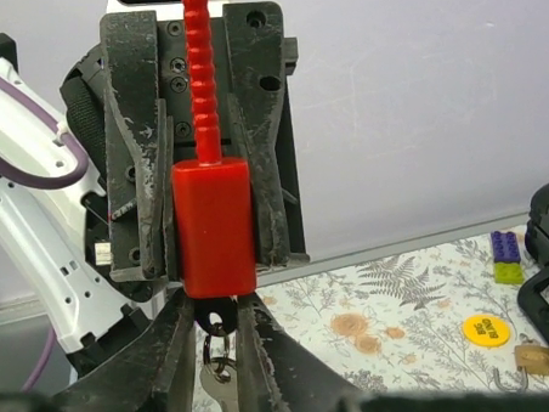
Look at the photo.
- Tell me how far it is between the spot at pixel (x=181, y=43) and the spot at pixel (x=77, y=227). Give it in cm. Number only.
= 19.4
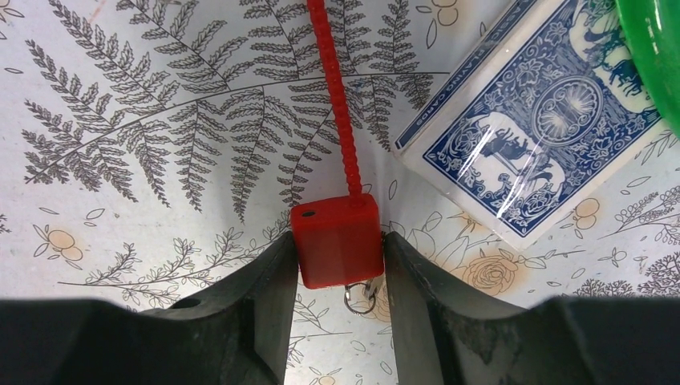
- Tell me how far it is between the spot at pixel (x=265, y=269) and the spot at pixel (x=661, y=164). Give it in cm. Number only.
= 16.3
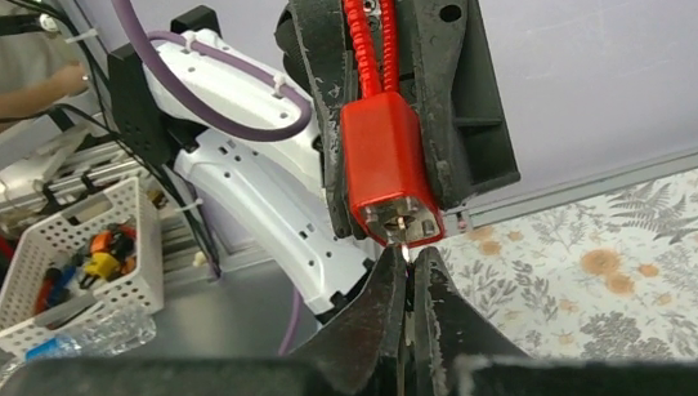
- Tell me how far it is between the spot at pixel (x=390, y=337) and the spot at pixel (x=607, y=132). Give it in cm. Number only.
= 81.6
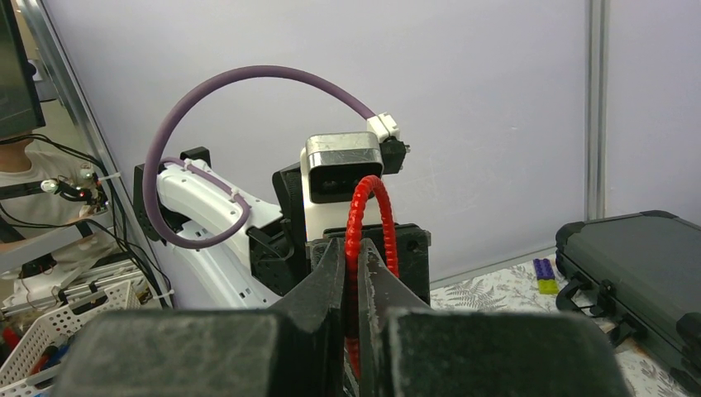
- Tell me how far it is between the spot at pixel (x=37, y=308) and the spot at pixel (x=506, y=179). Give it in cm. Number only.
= 143.1
